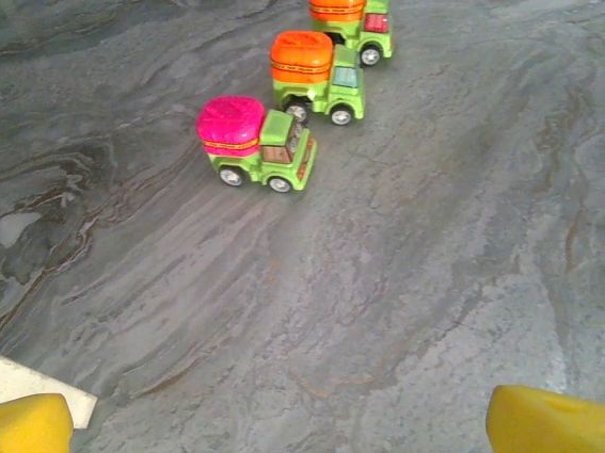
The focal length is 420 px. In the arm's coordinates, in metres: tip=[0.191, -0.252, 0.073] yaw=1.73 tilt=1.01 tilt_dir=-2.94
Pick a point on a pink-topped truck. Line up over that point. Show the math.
Pink-topped truck: pixel (255, 139)
Going straight down, the gripper lands at: (288, 450)
Offset right in the picture ≈ -0.010 m
Offset up in the picture ≈ 0.118 m
Picture right, in the arm's axes = (cos(yaw), sin(yaw)) = (cos(1.73), sin(1.73)) = (-0.159, 0.987)
Picture up, in the arm's axes = (-sin(yaw), cos(yaw)) = (-0.987, -0.159)
Move = offset right · picture right + offset up · picture up = -0.010 · (-0.159, 0.987) + 0.118 · (-0.987, -0.159) = (-0.115, -0.029) m
Target = tip + move = (0.191, -0.252) + (-0.115, -0.029) = (0.076, -0.281) m
Length of the move = √((-0.115)² + (-0.029)²) = 0.119 m
Already lined up (within 0.02 m)? 0.119 ≥ 0.02, so no
